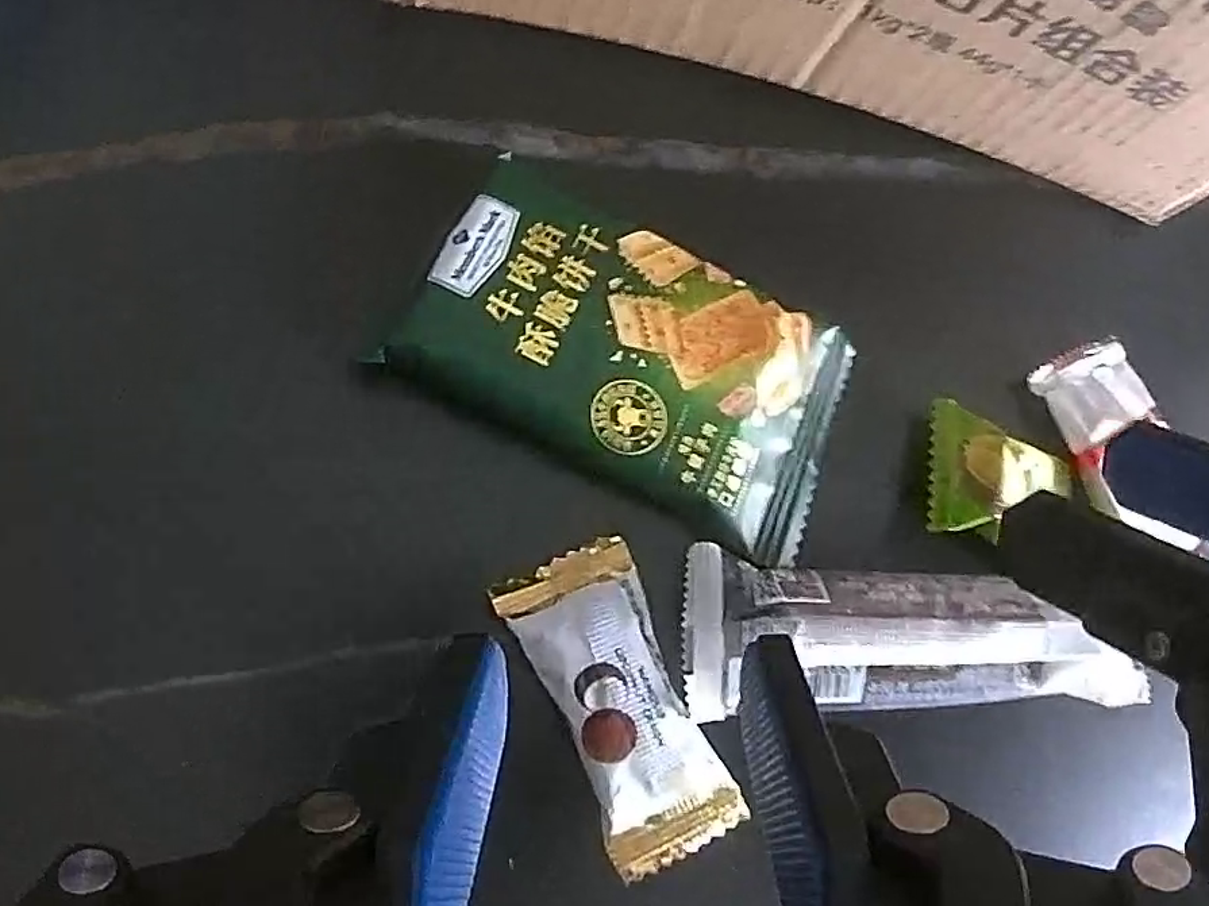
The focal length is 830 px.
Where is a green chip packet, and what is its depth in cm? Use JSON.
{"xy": [555, 319], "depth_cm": 15.0}
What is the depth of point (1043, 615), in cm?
15.6
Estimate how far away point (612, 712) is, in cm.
13.6
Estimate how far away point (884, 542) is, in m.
0.17
